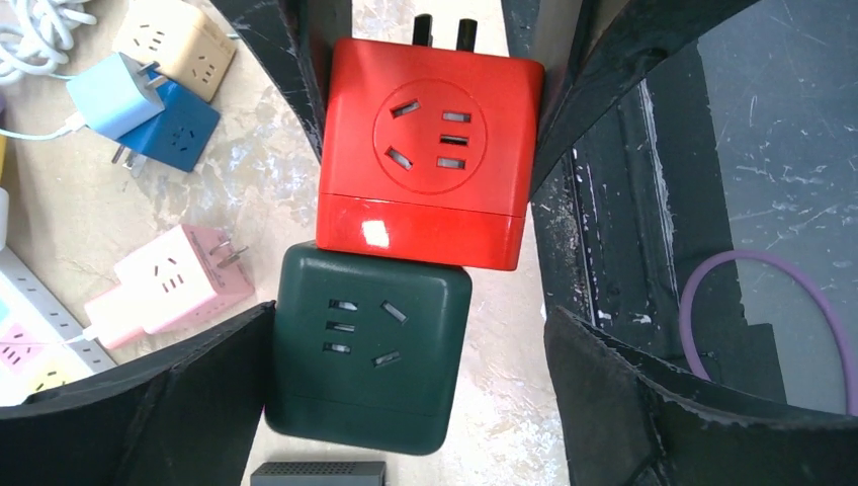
The side of the gripper that the long white power strip @ (39,367) is on is the left.
Ignoring sideways offset, the pale blue plug @ (111,90) is ahead of the fingertips along the approach axis by 19.1 centimetres.
The forward distance from the fingertips along the gripper's axis to the long white power strip @ (39,367) is 7.5 centimetres.
In this image, the pale blue plug @ (111,90) sits on the gripper's left.
